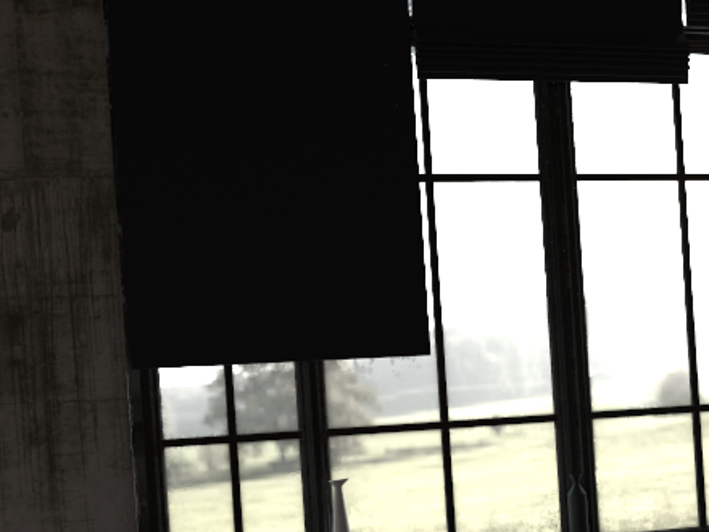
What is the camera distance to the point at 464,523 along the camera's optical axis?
5916 mm

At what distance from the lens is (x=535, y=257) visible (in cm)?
615

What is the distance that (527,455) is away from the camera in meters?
6.03

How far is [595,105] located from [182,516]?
2513 mm

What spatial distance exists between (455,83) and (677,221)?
1.18 meters

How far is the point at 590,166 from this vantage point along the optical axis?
247 inches

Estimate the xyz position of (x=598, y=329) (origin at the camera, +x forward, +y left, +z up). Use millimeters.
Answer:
(6184, -1064, -274)

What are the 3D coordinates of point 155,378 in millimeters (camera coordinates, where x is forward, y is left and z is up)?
(5649, 776, -441)

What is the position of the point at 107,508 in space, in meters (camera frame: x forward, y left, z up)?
(5.45, 0.94, -0.92)

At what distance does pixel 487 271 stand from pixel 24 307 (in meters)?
1.90

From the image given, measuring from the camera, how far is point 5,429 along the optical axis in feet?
17.7

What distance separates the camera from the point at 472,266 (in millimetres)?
6065

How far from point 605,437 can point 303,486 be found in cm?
136

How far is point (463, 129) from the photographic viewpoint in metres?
6.13

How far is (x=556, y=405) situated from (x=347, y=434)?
94 centimetres

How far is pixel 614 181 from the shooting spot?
6288 mm

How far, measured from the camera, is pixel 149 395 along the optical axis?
561 centimetres

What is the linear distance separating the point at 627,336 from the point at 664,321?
196 mm
